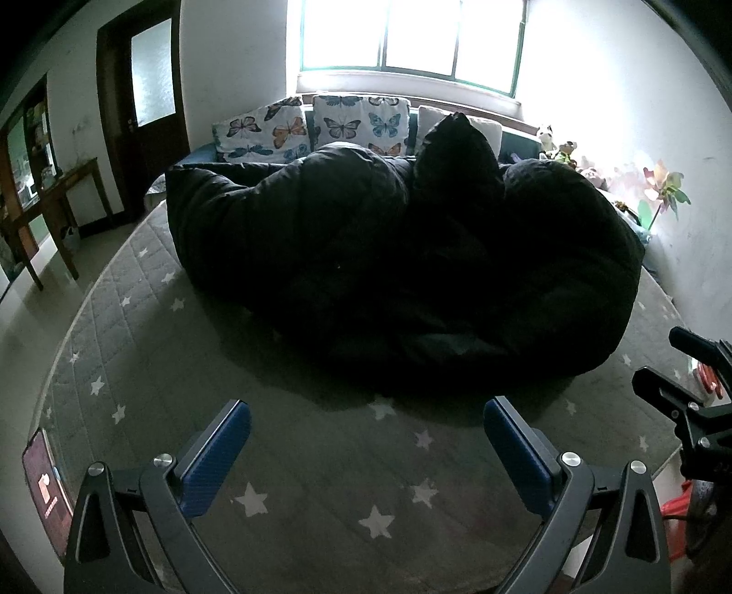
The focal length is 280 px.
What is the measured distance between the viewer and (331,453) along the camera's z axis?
0.220 metres

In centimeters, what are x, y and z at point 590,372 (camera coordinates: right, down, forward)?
(29.7, 7.7, 28.3)

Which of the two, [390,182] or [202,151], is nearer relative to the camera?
[390,182]

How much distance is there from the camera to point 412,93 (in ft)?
7.317

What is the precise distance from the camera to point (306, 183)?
22.2 centimetres

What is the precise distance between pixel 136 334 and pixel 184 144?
2.363 m

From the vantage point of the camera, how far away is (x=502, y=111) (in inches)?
94.70

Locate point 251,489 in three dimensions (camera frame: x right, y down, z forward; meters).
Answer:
(-0.096, 0.146, 0.190)

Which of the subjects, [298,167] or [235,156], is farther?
[235,156]

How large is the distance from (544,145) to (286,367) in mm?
3159

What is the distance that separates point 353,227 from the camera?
0.239 metres

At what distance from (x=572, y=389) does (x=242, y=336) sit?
0.393m

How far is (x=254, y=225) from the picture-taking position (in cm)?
22.9

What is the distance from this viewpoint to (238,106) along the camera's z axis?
152.2 centimetres

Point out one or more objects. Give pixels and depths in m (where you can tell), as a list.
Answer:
- butterfly pillows (340, 126): 1.678 m
- window (406, 36)
- grey star-quilted bed (320, 465): 0.212 m

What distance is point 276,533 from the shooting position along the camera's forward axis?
167 millimetres

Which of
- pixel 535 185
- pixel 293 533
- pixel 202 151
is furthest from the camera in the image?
pixel 202 151

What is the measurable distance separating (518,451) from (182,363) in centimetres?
31.9
